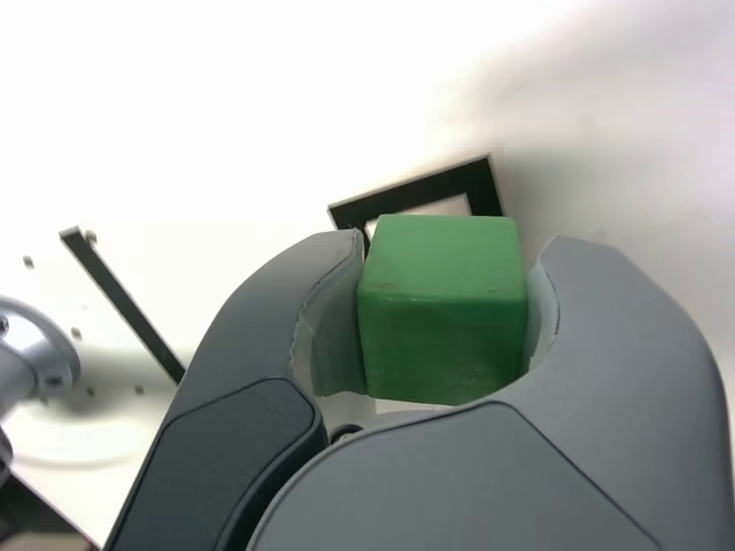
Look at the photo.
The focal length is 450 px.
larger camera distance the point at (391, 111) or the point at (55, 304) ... the point at (55, 304)
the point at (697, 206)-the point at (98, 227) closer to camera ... the point at (697, 206)
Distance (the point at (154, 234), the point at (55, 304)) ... 12.2 cm
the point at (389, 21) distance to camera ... 21.4 cm
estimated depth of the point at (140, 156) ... 27.0 cm
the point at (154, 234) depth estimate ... 29.9 cm
